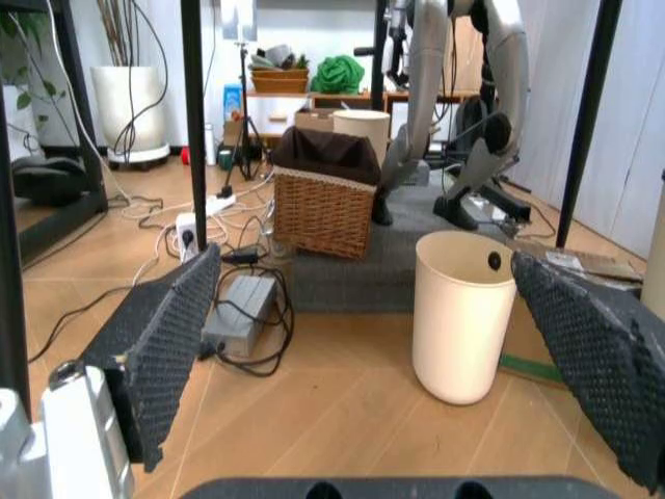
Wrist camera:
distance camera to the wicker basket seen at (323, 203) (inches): 40
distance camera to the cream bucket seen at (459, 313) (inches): 27
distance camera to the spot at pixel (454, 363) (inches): 28
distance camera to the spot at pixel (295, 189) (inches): 39
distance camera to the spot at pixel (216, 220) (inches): 64
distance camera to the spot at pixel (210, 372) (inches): 33
